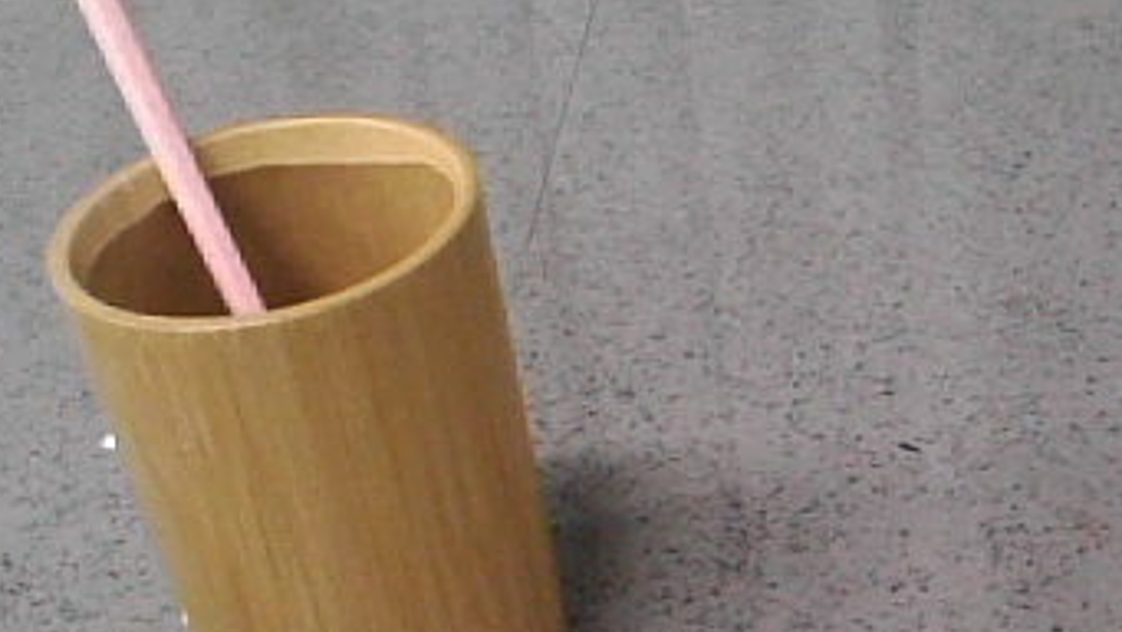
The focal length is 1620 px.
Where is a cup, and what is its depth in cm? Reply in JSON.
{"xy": [327, 452], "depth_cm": 30.0}
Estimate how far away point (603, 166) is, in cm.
58.5
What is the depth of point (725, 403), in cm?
46.3
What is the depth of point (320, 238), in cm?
35.9
